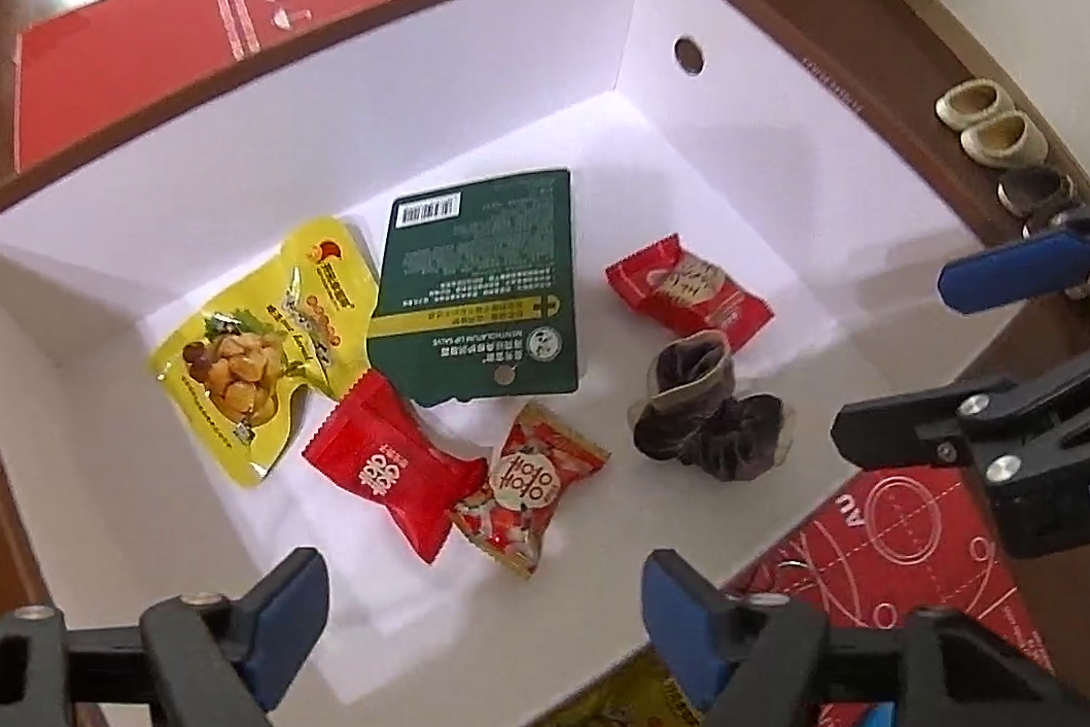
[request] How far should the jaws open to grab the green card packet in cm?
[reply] It's about 8.5 centimetres across.
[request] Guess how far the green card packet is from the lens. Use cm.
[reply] Roughly 31.2 centimetres.
